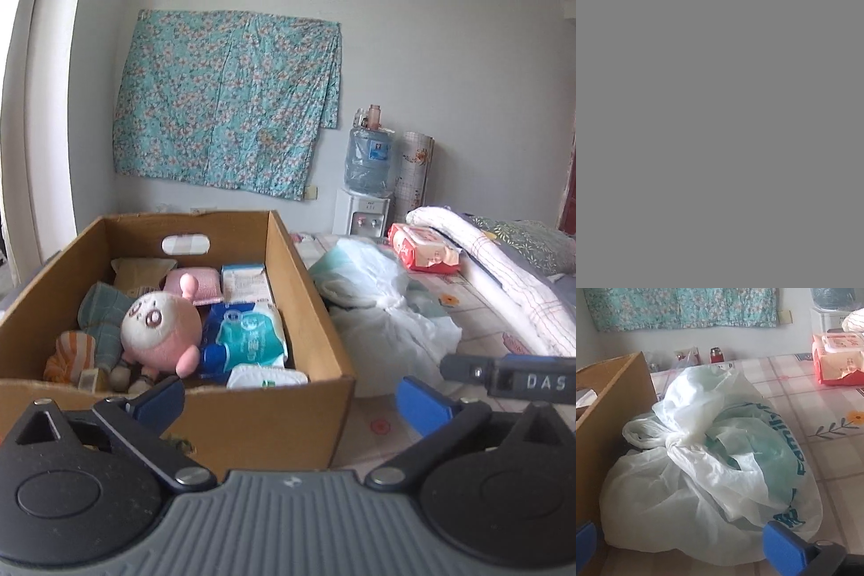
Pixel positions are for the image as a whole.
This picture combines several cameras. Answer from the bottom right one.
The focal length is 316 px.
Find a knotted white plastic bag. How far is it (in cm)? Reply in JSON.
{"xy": [712, 482], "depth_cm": 23.8}
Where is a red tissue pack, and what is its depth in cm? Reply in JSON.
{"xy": [847, 363], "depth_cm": 44.7}
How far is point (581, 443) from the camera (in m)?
0.278
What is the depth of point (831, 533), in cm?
25.2
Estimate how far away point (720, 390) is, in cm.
30.4
